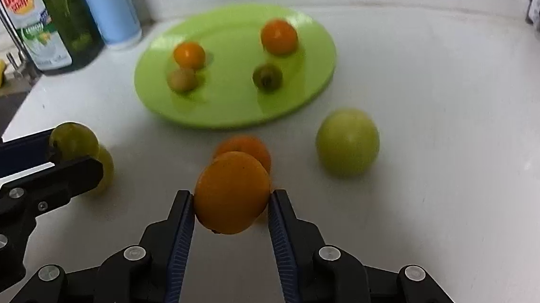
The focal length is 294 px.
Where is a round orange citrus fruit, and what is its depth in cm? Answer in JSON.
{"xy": [232, 192], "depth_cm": 10.9}
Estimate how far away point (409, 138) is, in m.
0.221
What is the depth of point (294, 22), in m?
0.340
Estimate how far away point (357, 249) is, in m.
0.169
